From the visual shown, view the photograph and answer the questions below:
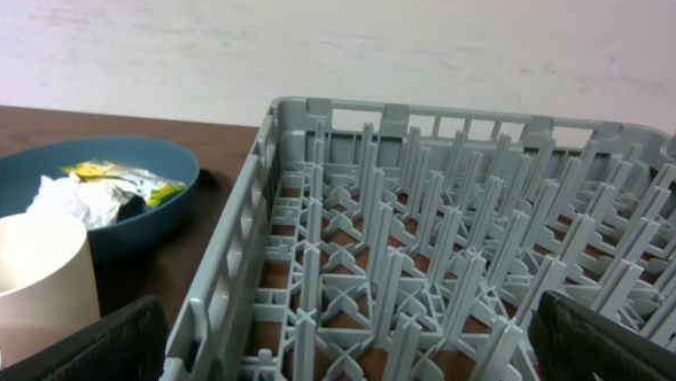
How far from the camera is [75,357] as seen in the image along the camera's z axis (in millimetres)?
66

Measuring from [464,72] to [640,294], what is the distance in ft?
1.183

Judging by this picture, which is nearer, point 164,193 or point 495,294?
point 495,294

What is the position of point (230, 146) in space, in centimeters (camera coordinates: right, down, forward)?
(-15.5, -6.4, 54.0)

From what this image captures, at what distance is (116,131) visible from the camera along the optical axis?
1.824ft

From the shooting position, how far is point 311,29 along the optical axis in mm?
532

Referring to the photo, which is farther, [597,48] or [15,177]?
[597,48]

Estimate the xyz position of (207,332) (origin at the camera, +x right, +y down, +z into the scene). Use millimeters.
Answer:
(-66, 71, 188)

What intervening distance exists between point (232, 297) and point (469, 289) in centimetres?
15.6

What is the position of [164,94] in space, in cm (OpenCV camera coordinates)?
(-27.2, -15.1, 58.7)

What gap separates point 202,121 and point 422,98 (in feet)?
1.162

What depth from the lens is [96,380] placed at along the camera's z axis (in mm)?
72

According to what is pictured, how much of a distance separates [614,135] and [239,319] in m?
0.500

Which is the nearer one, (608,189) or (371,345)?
(371,345)

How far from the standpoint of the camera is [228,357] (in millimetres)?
220

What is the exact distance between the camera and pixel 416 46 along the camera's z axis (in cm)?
53.8

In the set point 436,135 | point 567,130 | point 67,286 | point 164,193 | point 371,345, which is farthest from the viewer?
point 567,130

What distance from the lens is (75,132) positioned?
542 millimetres

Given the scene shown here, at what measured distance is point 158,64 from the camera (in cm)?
56.4

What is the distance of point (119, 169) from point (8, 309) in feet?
0.760

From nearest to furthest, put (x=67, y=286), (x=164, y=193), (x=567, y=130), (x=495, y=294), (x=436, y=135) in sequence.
(x=67, y=286), (x=495, y=294), (x=164, y=193), (x=436, y=135), (x=567, y=130)

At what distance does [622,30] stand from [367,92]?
37.0 centimetres

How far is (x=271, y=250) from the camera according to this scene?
340 millimetres
